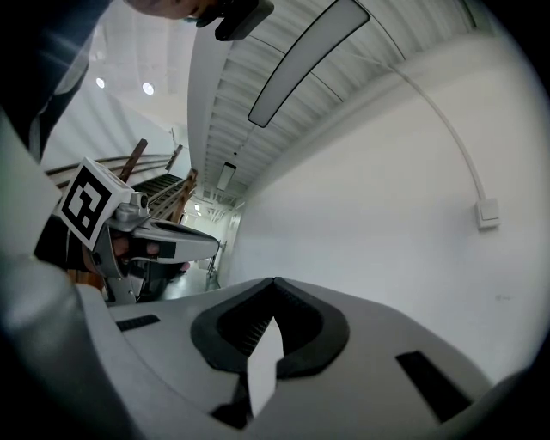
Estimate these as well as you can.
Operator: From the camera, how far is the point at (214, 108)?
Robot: about 3.7ft
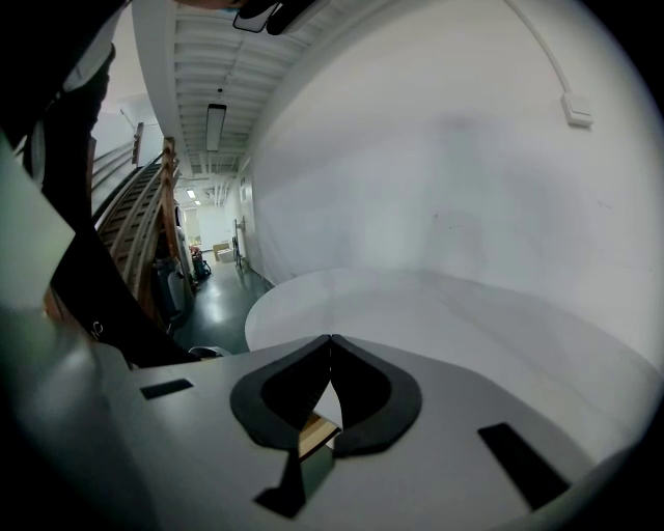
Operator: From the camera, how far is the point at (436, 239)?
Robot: about 1.5ft
